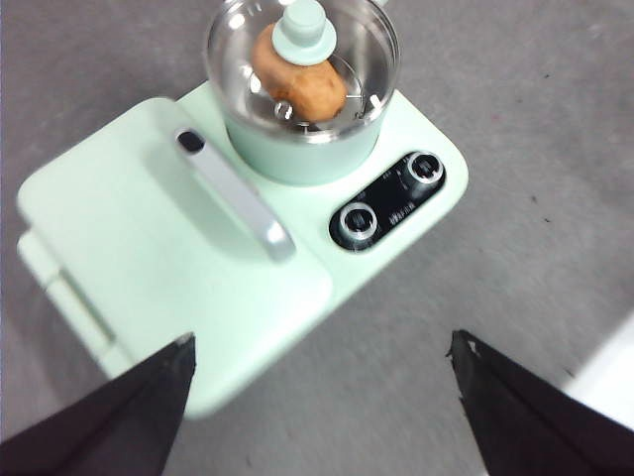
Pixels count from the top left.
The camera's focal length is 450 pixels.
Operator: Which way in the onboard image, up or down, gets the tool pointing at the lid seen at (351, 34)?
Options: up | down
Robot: up
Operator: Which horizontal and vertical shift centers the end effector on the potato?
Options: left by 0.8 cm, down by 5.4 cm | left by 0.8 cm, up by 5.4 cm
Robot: left by 0.8 cm, up by 5.4 cm
